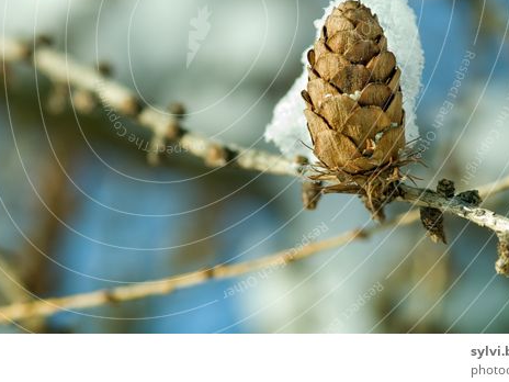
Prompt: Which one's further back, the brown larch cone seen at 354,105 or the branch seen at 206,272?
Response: branch

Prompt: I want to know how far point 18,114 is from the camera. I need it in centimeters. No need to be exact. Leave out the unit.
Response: 34

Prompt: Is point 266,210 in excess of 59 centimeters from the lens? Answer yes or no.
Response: no

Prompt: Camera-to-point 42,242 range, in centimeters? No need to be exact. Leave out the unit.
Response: 34

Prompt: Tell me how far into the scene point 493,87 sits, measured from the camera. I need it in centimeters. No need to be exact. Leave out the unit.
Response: 32

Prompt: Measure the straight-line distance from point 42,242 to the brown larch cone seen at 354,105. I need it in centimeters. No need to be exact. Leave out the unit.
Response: 16

